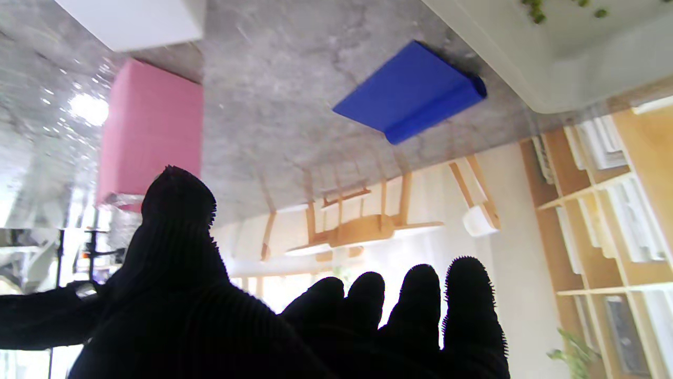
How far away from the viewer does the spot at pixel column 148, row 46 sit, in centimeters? 16.4 cm
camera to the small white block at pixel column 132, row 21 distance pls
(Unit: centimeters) 14.8 cm
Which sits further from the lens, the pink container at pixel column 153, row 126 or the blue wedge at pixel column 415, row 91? The blue wedge
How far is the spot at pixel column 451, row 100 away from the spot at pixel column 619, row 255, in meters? 0.272 m
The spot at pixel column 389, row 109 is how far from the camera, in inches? 11.9 in
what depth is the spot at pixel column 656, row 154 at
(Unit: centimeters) 33.1 cm
